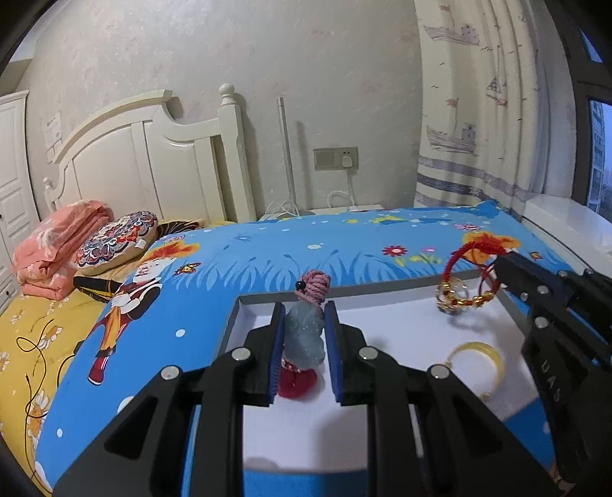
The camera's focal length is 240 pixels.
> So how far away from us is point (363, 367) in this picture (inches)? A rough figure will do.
3 in
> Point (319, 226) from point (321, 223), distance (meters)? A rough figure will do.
0.01 m
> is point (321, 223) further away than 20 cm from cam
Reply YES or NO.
YES
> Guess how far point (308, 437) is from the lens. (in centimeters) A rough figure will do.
13 cm
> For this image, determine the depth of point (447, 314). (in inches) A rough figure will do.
8 in
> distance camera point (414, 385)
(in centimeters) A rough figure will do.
6 cm
